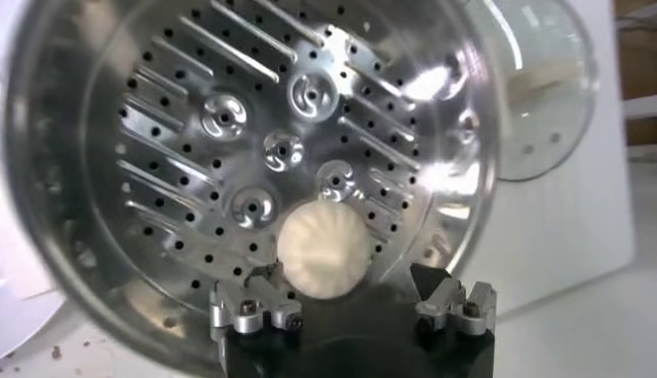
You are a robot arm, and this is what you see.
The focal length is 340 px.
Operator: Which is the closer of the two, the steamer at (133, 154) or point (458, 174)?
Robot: steamer at (133, 154)
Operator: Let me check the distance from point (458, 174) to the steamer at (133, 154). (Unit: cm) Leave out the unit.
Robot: 25.5
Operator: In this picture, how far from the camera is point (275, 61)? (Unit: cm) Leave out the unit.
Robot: 27.6
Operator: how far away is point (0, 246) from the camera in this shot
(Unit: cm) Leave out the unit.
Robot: 35.3
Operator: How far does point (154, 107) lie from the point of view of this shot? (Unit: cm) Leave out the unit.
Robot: 25.1
